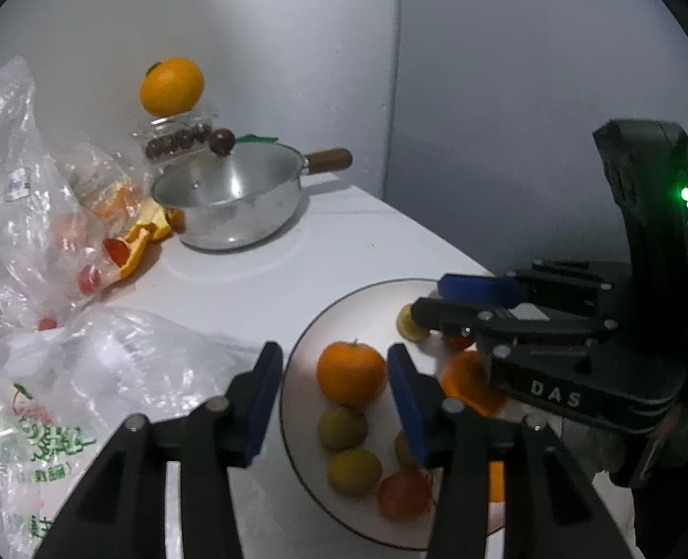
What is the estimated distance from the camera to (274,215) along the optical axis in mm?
265

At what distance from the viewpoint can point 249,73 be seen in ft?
1.37

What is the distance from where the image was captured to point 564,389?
69 mm

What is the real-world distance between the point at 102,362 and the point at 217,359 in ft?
0.21

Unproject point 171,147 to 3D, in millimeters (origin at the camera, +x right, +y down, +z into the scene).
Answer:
(-249, -193, 328)

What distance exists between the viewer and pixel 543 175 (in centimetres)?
36.5

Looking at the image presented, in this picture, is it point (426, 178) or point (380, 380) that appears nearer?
point (380, 380)

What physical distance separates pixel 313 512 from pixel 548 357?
0.14 meters

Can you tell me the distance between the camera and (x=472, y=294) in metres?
0.17

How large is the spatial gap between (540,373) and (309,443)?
114mm

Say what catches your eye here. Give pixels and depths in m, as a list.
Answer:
- mandarin (353, 373): 0.142 m
- plate (305, 483): 0.107 m

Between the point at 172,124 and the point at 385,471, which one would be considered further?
the point at 172,124

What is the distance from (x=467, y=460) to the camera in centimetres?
5.3

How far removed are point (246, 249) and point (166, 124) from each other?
0.828 feet

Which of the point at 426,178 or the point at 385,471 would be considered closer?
the point at 385,471

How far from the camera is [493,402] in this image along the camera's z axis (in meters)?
0.13

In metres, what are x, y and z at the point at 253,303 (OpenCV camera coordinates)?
(-0.074, 0.019, 0.225)

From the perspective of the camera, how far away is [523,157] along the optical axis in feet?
1.21
